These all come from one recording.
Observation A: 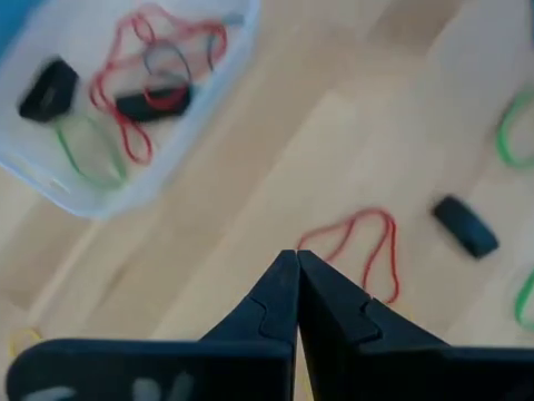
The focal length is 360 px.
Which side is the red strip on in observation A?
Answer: Right
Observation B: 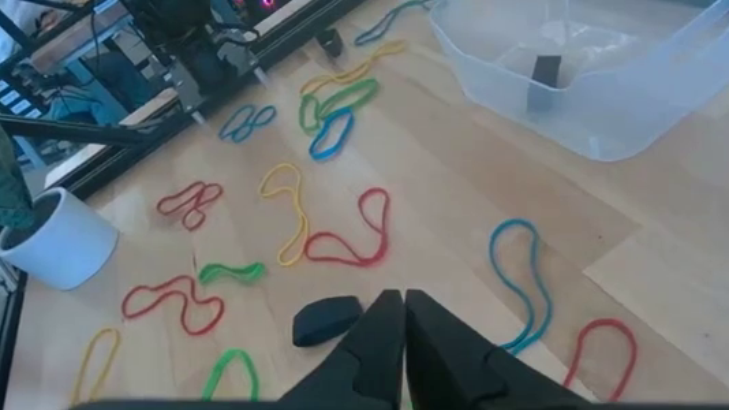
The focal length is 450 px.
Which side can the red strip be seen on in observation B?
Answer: Left
